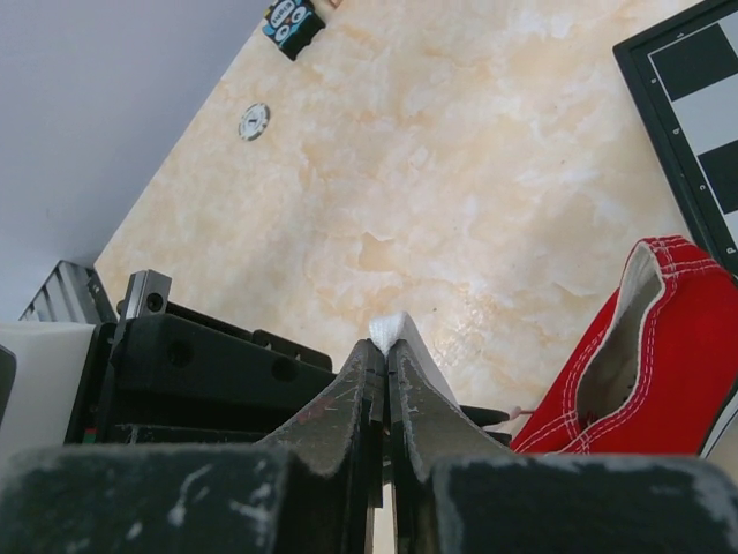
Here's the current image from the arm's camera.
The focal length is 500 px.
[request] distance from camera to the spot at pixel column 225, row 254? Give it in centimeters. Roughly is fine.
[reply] 47 cm
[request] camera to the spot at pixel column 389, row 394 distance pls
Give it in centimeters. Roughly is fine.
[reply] 11 cm
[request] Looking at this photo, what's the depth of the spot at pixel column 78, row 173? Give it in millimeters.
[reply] 603 mm
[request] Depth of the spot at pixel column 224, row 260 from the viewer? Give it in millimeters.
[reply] 471 mm
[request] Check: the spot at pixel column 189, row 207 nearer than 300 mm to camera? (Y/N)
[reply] N
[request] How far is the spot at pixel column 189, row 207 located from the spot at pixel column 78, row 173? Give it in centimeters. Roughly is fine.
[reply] 18 cm
